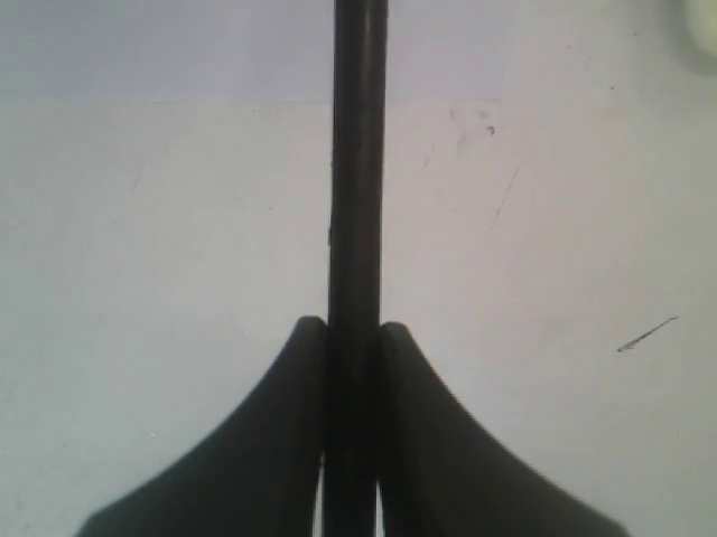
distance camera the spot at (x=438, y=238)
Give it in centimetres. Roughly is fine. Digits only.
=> 23
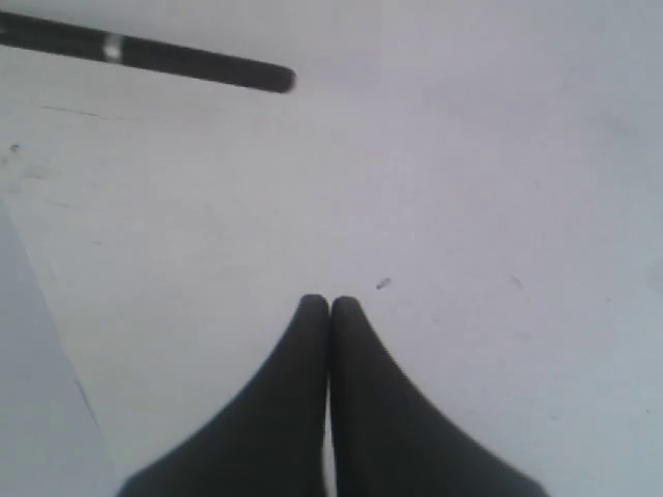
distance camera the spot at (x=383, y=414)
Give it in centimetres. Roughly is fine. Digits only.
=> 7
